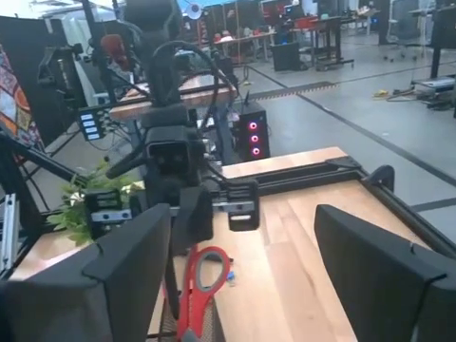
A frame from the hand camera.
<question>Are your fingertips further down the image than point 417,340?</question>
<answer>No.</answer>
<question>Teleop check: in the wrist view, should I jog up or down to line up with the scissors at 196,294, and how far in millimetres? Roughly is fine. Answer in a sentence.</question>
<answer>The tool-frame vertical offset from the gripper line to the scissors at 196,294 comes out to 177 mm down.</answer>
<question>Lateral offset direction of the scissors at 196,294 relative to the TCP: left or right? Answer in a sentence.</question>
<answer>To bring the tool in line with the scissors at 196,294, nudge it left.</answer>
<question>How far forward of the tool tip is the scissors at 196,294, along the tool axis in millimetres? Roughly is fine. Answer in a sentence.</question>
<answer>Depth-wise, along the approach, the scissors at 196,294 lie in front of the fingers by 158 mm.</answer>
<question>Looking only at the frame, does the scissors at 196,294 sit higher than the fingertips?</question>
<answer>No.</answer>
